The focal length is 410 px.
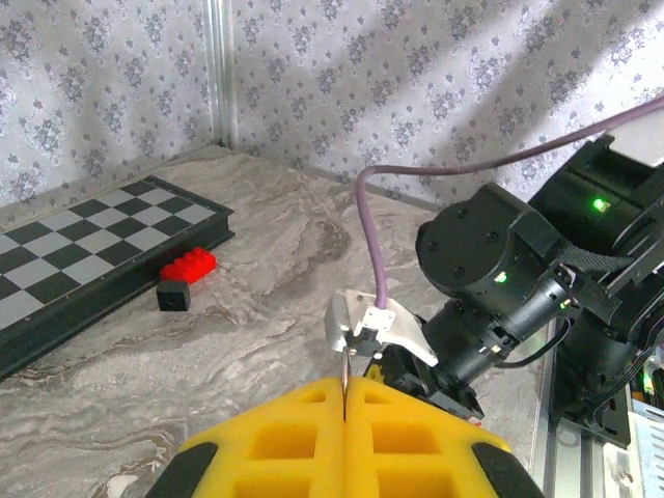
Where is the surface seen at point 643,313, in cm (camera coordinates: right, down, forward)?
(27.3, 5.7, 35.8)

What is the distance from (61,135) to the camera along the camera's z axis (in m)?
0.63

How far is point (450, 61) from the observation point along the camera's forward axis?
0.67 m

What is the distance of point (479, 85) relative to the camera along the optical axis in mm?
666

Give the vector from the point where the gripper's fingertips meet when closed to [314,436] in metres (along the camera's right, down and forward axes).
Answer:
(-0.005, -0.003, -0.023)

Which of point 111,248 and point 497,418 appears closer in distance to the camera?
point 497,418

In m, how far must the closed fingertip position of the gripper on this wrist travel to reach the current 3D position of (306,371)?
0.34

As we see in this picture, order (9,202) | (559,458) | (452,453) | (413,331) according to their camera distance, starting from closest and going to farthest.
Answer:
(452,453) < (413,331) < (559,458) < (9,202)

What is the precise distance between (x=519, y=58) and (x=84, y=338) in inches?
27.58

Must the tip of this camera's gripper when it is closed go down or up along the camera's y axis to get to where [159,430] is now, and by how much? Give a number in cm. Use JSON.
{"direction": "down", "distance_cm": 12.3}

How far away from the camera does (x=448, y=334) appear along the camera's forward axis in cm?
30.1

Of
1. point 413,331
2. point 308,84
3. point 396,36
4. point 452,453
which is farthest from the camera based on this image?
point 308,84

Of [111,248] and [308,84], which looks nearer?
[111,248]

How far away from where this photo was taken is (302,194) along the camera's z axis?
73.4 centimetres

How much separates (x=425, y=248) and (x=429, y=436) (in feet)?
0.65

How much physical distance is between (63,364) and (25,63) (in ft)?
1.43

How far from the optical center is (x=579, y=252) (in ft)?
0.81

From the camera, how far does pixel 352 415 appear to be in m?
0.07

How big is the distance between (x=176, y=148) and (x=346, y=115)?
36.0 cm

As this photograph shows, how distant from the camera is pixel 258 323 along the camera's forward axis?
0.47m

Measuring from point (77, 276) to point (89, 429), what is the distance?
174mm

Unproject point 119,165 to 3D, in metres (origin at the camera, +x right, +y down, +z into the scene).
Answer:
(-0.398, -0.154, 0.740)

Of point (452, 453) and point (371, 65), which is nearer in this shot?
point (452, 453)

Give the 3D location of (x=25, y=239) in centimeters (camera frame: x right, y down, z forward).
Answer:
(-37.9, -1.3, 49.0)

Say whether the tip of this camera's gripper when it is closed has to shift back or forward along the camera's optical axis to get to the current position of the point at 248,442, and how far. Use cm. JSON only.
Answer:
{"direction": "back", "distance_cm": 2.8}

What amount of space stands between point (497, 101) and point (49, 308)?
26.86 inches

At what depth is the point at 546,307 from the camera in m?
0.27
